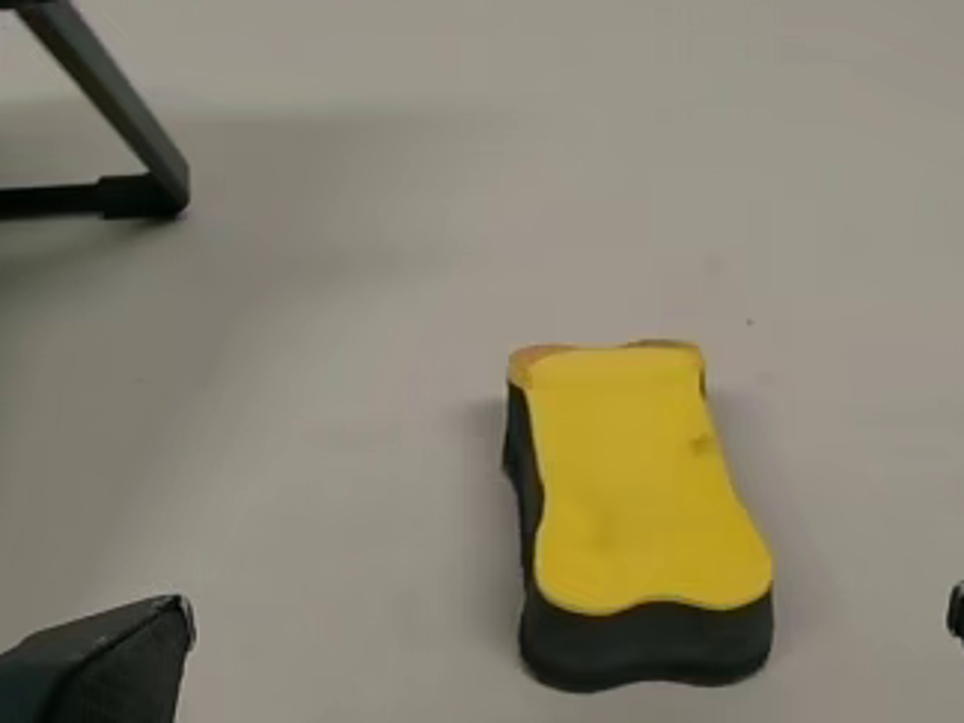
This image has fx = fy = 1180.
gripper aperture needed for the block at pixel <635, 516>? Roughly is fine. 4 centimeters.
